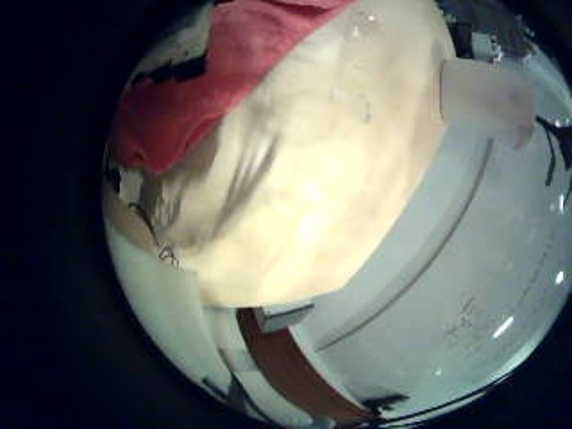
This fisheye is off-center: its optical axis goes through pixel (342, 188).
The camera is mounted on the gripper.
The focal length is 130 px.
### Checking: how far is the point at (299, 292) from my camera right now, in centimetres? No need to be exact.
Approx. 22 centimetres

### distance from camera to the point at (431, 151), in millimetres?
Approx. 285 millimetres

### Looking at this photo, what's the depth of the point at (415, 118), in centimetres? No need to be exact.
Approx. 19 centimetres

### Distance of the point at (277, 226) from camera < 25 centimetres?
Yes

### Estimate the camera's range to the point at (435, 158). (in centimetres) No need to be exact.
Approx. 69 centimetres

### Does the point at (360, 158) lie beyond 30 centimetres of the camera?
No

